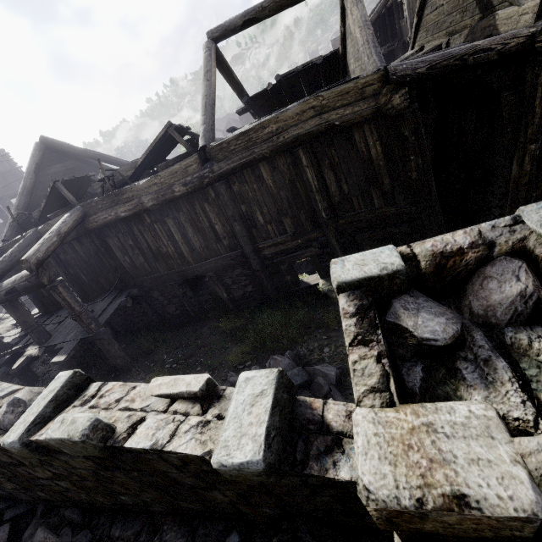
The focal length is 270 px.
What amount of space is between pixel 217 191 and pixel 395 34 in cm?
2372

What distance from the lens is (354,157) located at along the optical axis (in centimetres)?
652

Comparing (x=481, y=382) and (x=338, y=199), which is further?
(x=338, y=199)

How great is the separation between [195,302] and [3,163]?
1280 inches

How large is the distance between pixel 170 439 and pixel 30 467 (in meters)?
2.80

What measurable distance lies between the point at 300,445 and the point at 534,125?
7.41 meters

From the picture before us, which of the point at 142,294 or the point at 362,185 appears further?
the point at 142,294

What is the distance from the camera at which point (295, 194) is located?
23.7 ft

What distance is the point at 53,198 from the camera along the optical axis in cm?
953

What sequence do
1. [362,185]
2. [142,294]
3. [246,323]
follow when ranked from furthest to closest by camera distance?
[142,294] → [246,323] → [362,185]

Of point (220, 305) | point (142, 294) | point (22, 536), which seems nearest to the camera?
point (22, 536)

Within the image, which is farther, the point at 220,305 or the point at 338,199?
the point at 220,305

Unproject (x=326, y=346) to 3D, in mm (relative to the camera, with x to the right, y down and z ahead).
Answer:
(1330, 1817, 6496)

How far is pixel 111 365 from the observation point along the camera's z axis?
9.62 m

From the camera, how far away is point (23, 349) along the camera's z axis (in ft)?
29.7

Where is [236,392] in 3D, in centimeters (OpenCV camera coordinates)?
(-32, 113, 252)

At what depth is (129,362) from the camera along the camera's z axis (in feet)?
28.9

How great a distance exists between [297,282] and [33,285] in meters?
7.37

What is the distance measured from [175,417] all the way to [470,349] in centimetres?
243

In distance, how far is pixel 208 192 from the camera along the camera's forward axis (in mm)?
7625

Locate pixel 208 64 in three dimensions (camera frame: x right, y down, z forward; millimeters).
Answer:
(-2044, -6771, 8898)

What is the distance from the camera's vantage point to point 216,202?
304 inches

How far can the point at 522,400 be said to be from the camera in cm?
135
